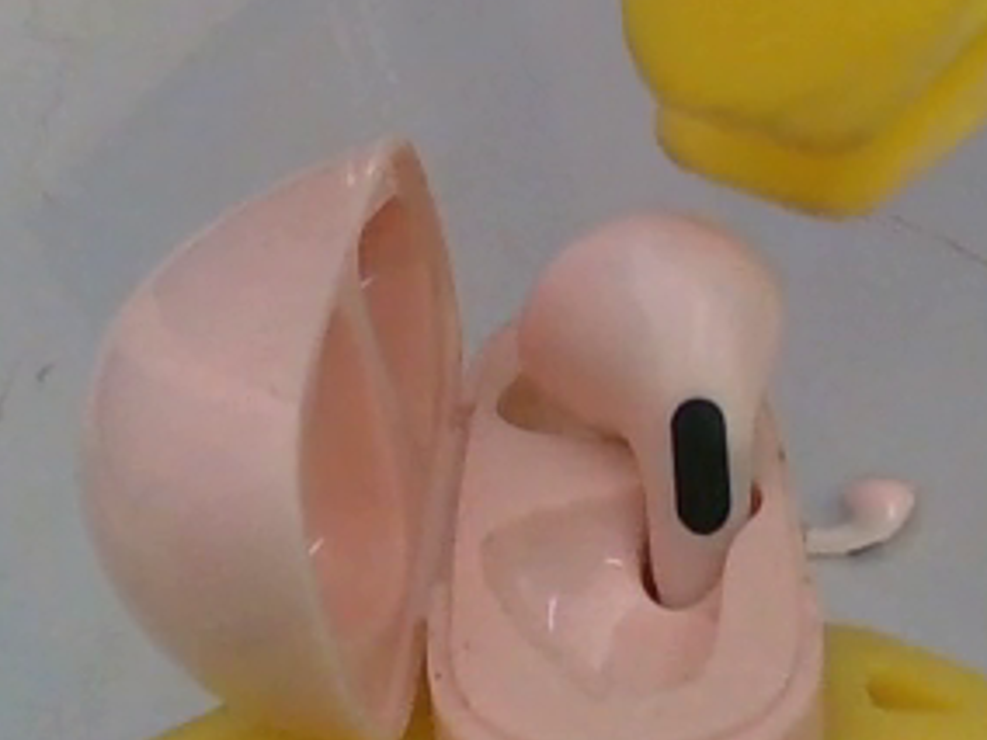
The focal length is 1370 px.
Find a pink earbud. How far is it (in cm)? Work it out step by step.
Location: (648, 331)
Endpoints: (592, 232), (752, 497)
Apparent span = √((752 - 592)² + (497 - 232)²) = 310 px
Real span ≈ 1.8 cm
Distance from the camera = focal length × real span / apparent span = 1370 × 1.8 / 310 = 8.0 cm
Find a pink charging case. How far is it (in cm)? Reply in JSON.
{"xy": [338, 515], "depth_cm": 6.9}
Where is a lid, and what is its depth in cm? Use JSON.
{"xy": [269, 463], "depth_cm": 6.2}
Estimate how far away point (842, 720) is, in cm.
7.4
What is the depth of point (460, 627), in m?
0.07
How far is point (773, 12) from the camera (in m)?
0.07
